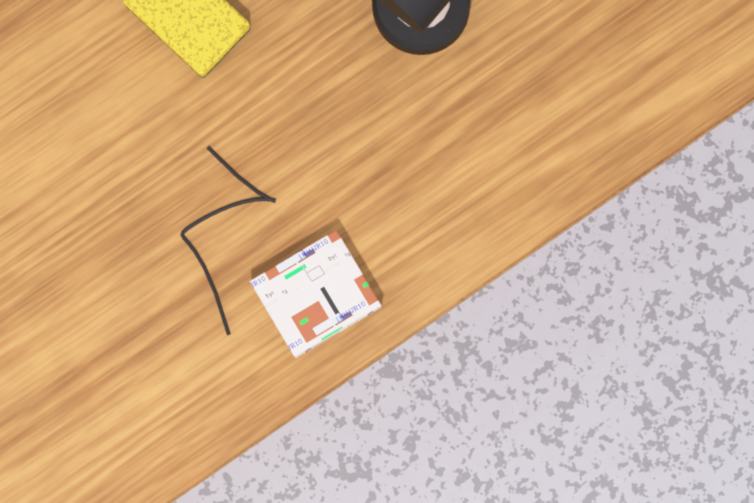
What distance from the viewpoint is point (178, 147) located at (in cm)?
257.2

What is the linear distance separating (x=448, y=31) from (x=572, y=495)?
0.873 metres

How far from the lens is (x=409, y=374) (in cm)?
329.3

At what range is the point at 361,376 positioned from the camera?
3294 mm

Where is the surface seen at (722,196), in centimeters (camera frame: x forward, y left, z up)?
(330.4, -37.1, 6.0)

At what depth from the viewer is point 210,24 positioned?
255.5cm

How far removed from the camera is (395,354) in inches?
129.73

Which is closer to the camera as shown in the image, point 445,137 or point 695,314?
point 445,137

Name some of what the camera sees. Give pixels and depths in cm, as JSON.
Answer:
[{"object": "sponge", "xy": [193, 28], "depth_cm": 255.5}]

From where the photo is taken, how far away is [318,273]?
2.532 meters

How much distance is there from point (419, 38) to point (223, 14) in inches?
6.48

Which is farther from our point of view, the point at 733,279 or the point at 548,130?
the point at 733,279

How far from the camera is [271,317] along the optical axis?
99.61 inches

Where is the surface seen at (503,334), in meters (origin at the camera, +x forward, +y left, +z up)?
(3.295, -0.135, -0.089)

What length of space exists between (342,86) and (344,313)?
0.195m

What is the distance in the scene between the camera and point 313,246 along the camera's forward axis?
8.314ft

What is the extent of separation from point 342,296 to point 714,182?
87.6cm
